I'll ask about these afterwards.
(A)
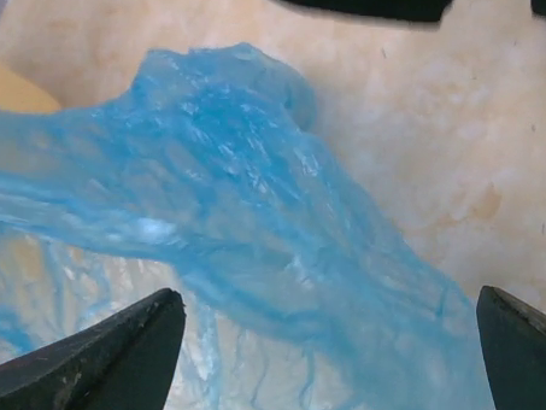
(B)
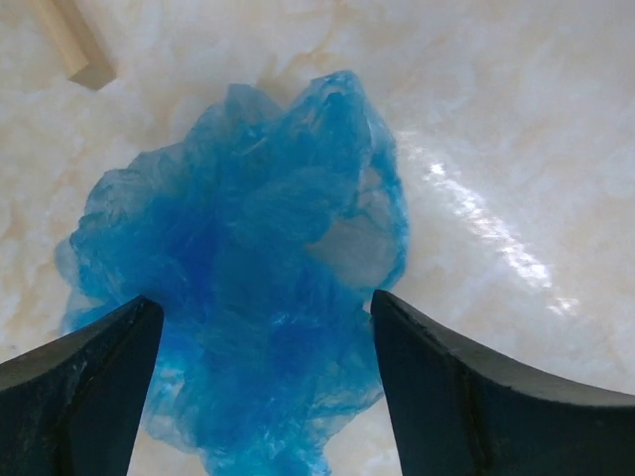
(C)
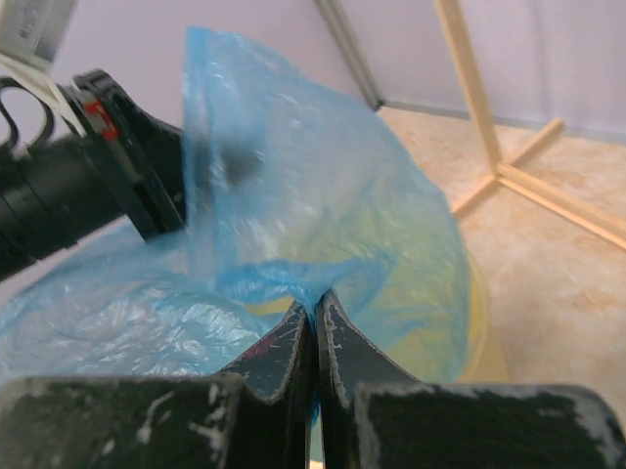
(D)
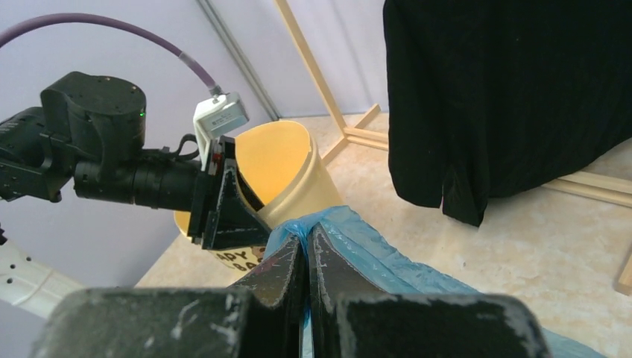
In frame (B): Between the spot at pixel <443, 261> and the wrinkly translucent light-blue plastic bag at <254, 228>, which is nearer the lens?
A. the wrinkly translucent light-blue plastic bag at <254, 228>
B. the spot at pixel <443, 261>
A

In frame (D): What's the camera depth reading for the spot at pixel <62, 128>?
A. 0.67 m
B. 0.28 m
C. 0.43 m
B

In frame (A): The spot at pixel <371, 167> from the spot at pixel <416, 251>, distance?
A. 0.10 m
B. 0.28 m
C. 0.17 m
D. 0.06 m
D

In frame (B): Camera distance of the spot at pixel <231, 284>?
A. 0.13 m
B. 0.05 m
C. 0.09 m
A

